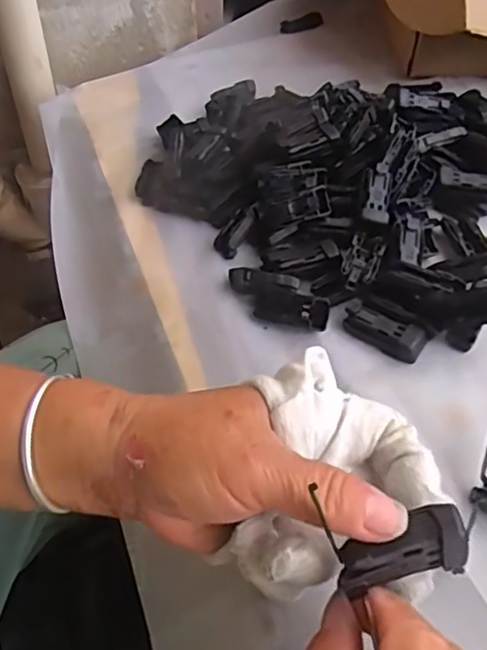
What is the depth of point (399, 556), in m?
0.210
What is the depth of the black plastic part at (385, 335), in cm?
36.9
